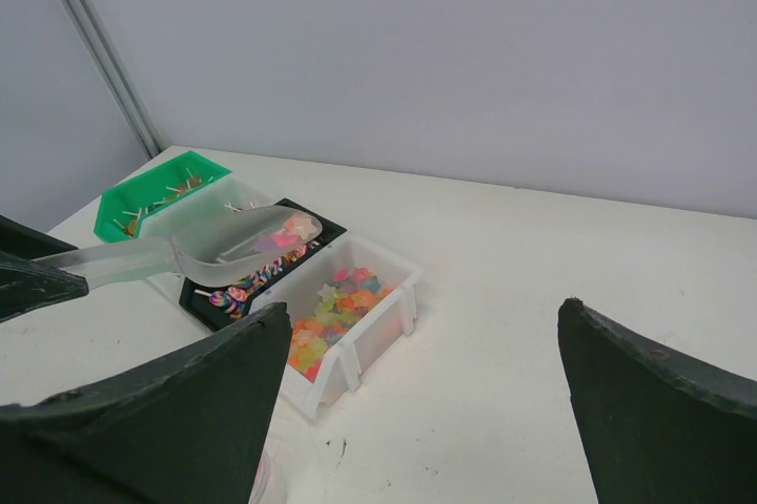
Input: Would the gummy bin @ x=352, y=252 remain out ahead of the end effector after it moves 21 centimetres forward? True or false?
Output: True
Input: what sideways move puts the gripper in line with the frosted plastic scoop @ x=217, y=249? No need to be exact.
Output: Left by 15 centimetres
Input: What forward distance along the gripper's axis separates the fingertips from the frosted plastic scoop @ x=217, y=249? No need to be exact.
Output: 13 centimetres
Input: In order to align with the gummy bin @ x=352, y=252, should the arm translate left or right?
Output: Left
